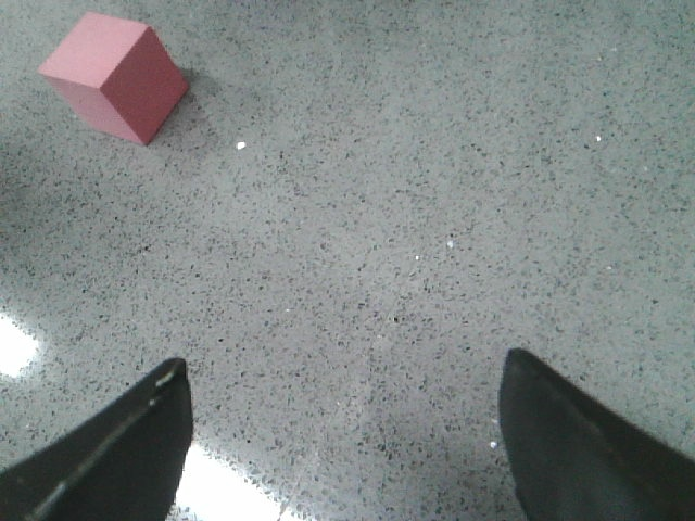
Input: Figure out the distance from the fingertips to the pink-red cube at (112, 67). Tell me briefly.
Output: Distance from the claw tips to the pink-red cube at (112, 67) is estimated at 31.7 centimetres.
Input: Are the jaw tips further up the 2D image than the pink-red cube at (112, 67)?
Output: No.
